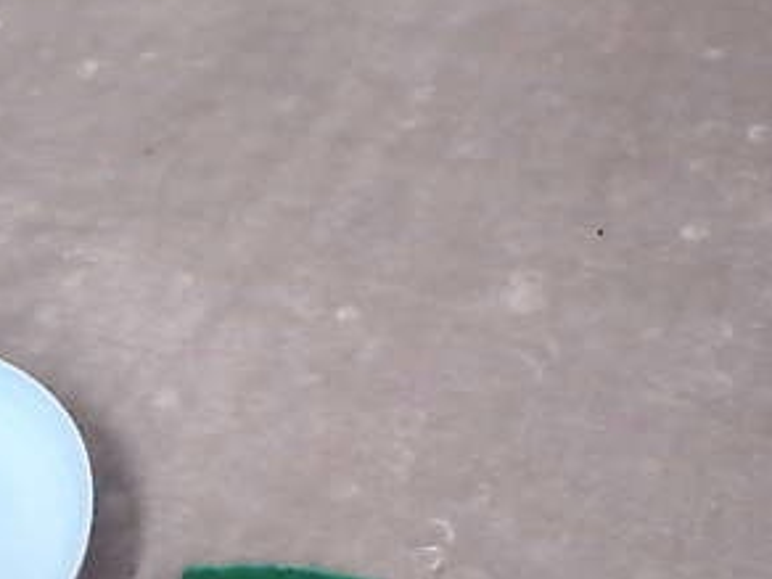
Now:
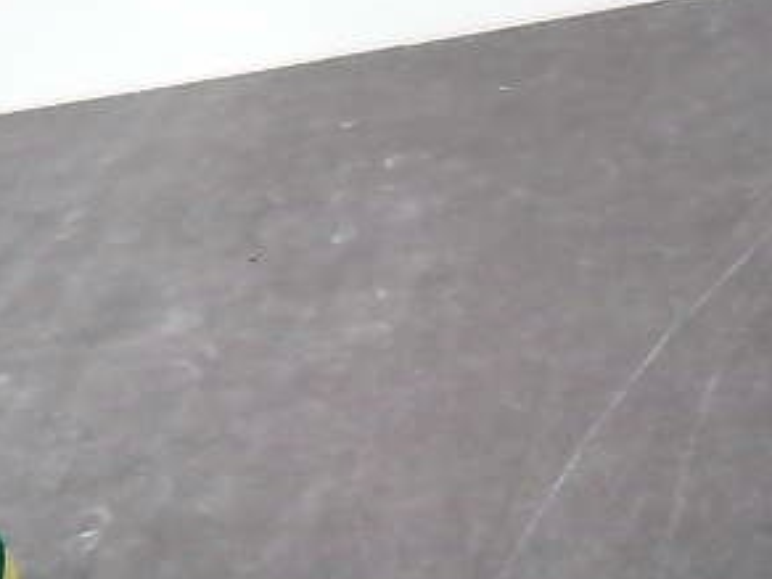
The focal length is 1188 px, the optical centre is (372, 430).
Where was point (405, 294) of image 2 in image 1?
[752, 343]
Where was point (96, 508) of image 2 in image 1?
[440, 520]
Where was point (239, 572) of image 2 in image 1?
out of view
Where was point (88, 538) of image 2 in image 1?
[433, 553]
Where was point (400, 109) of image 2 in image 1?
out of view
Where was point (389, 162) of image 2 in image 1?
[754, 134]
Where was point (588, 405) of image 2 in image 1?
out of view
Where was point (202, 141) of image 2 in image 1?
[556, 24]
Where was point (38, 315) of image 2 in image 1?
[385, 235]
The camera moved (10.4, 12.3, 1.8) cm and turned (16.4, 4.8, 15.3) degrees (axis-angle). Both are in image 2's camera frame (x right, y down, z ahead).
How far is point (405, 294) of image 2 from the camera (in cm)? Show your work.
Match in image 1: (752, 343)
Lens distortion: small
Without the rotation = (752, 343) rotated by (-16.4, -4.8, -15.3) degrees = (658, 597)
Parallax in y = 597 - 294 = 303 px
Pixels from centre = 597 - 430 = 167 px
Depth = (focal length · move down - pixels from centre · move ahead) / parallax = (1188 · 12.3 - 167 · 1.8) / 303 = (14612.4 - 300.6) / 303 = 14311.8 / 303 = 47.2 cm
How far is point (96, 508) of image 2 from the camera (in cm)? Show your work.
Match in image 1: (440, 520)
Lens distortion: small
Without the rotation = (440, 520) rotated by (-16.4, -4.8, -15.3) degrees = (412, 865)
Parallax in y = 865 - 508 = 357 px
Pixels from centre = 865 - 430 = 435 px
Depth = (focal length · move down - pixels from centre · move ahead) / parallax = (1188 · 12.3 - 435 · 1.8) / 357 = (14612.4 - 783) / 357 = 13829.4 / 357 = 38.7 cm
